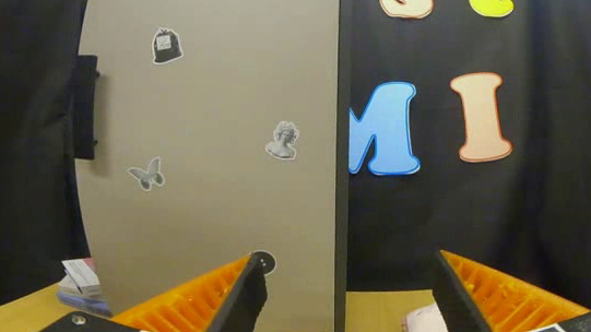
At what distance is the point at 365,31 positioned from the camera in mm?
1008

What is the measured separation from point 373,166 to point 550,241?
1.971 feet

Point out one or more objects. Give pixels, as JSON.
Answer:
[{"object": "books", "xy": [81, 285]}, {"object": "handle", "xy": [85, 107]}]

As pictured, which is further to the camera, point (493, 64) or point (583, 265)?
point (493, 64)

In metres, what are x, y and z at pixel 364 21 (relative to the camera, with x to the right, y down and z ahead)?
(0.212, -0.517, 1.010)

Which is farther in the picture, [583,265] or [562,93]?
[562,93]

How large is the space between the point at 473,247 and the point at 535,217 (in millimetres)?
221

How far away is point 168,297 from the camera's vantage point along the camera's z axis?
0.379ft

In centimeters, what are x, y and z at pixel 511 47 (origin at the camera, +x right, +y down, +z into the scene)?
(68.5, -40.5, 90.1)

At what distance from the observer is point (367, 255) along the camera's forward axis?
100.0 cm

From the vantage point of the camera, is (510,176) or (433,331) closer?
(433,331)

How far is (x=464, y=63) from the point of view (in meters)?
0.938

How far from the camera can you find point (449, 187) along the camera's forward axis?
94.2cm

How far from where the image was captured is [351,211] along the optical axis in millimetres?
1006

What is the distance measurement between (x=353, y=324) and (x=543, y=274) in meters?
0.603

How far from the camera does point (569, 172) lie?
2.533ft

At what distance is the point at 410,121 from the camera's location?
3.185ft

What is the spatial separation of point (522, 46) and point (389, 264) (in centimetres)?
88.8
